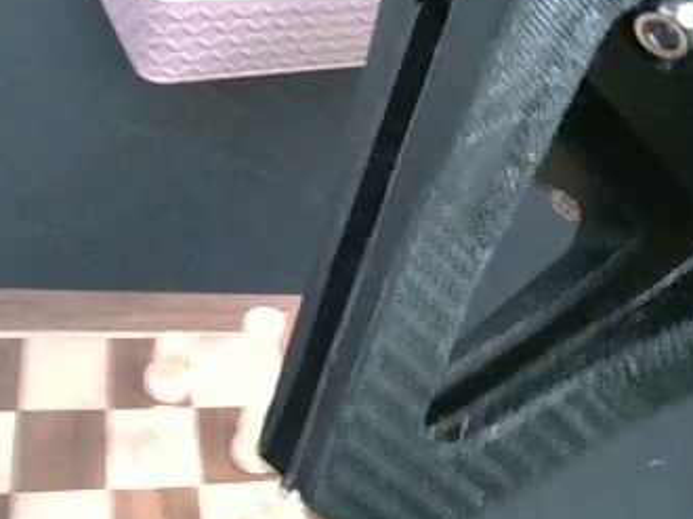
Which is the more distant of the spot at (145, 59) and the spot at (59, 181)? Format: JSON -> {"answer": "spot at (145, 59)"}
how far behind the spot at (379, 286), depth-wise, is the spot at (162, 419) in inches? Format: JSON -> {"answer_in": 7.7}
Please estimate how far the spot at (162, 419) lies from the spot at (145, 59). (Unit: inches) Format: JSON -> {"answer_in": 9.1}
